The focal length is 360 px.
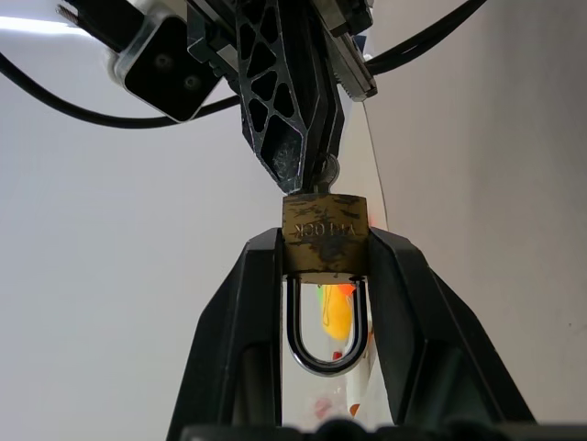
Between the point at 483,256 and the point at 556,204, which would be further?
the point at 483,256

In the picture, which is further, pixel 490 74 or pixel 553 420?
pixel 490 74

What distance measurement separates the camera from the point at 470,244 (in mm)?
242

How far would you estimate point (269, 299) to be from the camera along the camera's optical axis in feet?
0.22

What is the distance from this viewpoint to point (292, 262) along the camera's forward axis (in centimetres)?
8.9

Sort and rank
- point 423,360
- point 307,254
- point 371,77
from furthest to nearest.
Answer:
point 371,77, point 307,254, point 423,360

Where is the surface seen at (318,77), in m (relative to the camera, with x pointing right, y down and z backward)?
(0.007, -0.039, -0.099)

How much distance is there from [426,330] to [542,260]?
0.497 ft

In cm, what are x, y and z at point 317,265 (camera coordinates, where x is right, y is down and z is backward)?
(0.6, 1.1, -8.7)

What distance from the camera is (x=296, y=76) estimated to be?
0.317 ft

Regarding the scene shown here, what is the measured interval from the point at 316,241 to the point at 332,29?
0.226ft

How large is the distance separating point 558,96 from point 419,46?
0.07 m

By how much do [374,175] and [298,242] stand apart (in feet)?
1.43

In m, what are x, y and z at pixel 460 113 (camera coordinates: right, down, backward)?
(0.126, -0.081, -0.270)

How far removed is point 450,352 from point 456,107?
0.26m

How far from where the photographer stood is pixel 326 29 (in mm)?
112

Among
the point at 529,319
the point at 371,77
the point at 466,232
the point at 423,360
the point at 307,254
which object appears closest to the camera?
the point at 423,360

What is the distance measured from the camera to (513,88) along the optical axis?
210 mm

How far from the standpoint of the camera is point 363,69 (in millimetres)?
129

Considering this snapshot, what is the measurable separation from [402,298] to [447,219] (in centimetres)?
23.1

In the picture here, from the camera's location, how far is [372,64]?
0.17 meters

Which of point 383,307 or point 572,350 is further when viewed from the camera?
point 572,350

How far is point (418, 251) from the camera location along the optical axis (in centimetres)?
8.0
